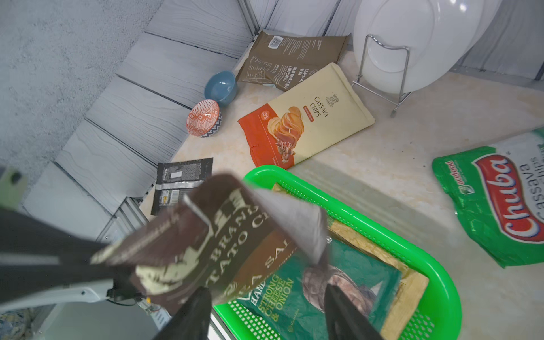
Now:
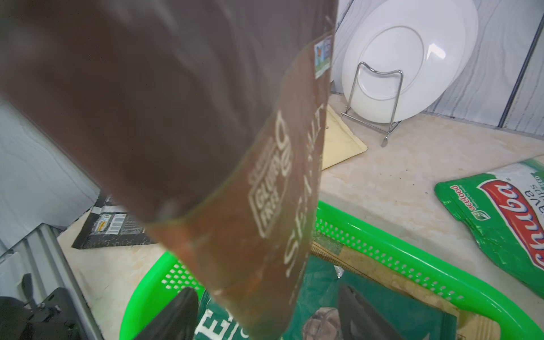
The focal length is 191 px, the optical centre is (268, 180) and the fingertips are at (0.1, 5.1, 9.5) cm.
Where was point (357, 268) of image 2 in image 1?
[343, 236]
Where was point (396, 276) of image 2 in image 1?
[369, 243]
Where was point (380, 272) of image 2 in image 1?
[359, 240]
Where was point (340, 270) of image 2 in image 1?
[330, 238]
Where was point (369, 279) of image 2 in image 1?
[350, 245]
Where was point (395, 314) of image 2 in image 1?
[362, 269]
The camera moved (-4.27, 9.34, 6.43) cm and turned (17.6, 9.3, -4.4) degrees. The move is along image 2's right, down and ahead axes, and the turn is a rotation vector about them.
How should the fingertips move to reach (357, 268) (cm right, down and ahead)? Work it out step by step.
Match in image 1: (343, 236)
Lens distortion: small
Corrected for the turn = (343, 236) rotated by (-17.6, -9.3, 4.4) degrees = (310, 309)
Parallax in x = 310 − 357 = -47 px
Pixels from centre = 310 − 268 = 42 px
Depth = (focal length × move right − pixels from centre × move ahead) ÷ parallax = (191 × (-4.27) − 42 × 6.43) ÷ (-47) = (-815.57 − 270.06) ÷ (-47) = -1085.63 ÷ (-47) = 23.1 cm
Right of the camera ≈ 10.9 cm
Down from the camera ≈ 9.9 cm
Offset = (right, down, depth) − fingertips = (10.9, 9.9, 23.1) − (0.1, 5.1, 9.5) = (10.8, 4.8, 13.6) cm
Between the fingers? no
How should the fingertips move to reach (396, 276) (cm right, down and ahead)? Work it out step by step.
Match in image 1: (369, 243)
Lens distortion: small
Corrected for the turn = (369, 243) rotated by (-17.6, -9.3, 4.4) degrees = (337, 318)
Parallax in x = 337 − 396 = -59 px
Pixels from centre = 337 − 268 = 69 px
Depth = (focal length × move right − pixels from centre × move ahead) ÷ parallax = (191 × (-4.27) − 69 × 6.43) ÷ (-59) = (-815.57 − 443.67) ÷ (-59) = -1259.24 ÷ (-59) = 21.3 cm
Right of the camera ≈ 14.3 cm
Down from the camera ≈ 10.0 cm
Offset = (right, down, depth) − fingertips = (14.3, 10.0, 21.3) − (0.1, 5.1, 9.5) = (14.2, 4.9, 11.8) cm
Between the fingers? no
